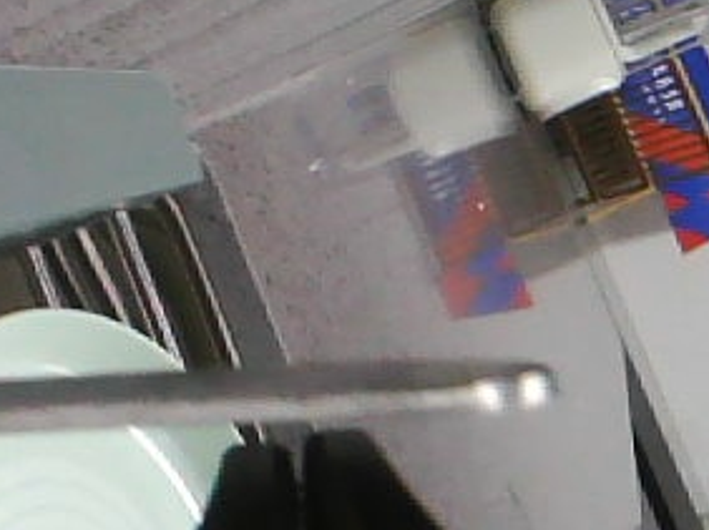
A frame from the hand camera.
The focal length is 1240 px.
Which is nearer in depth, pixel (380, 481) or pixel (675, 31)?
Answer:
Pixel (380, 481).
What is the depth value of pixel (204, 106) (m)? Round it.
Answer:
About 0.42 m.
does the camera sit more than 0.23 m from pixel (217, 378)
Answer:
No.
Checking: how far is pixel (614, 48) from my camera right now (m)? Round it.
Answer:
About 2.00 m.
